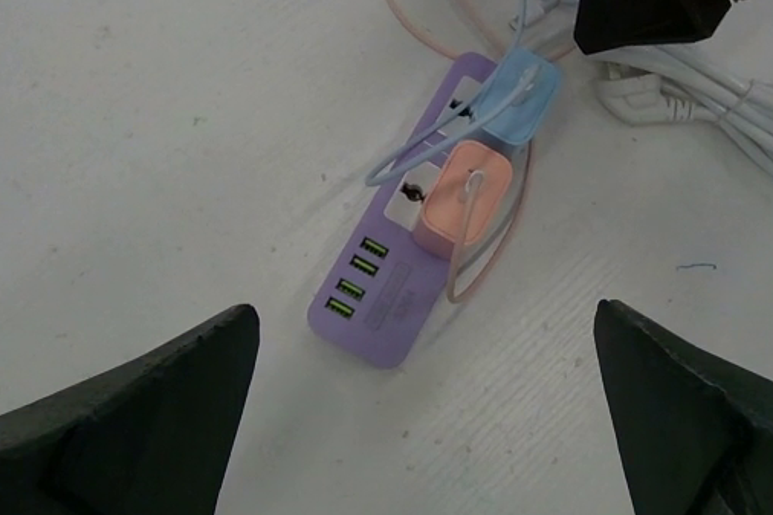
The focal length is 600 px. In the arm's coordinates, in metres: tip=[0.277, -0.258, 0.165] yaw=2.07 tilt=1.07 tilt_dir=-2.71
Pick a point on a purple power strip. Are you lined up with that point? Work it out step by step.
Purple power strip: at (381, 329)
Where the gripper would land if lowered straight down: (405, 328)
Offset right in the picture: about -0.010 m
Offset up in the picture: about 0.000 m
Picture right, in the arm's axes = (cos(yaw), sin(yaw)) = (cos(2.07), sin(2.07)) = (-0.479, 0.878)
Picture up, in the arm's axes = (-sin(yaw), cos(yaw)) = (-0.878, -0.479)
Move = offset right * picture right + offset up * picture up = -0.010 * (-0.479, 0.878) + 0.000 * (-0.878, -0.479) = (0.005, -0.009) m
New position = tip + move = (0.277, -0.258) + (0.005, -0.009) = (0.282, -0.267) m
Distance to move = sqrt(0.005^2 + (-0.009)^2) = 0.010 m
Lined up (within 0.02 m)? 0.010 < 0.02, so yes
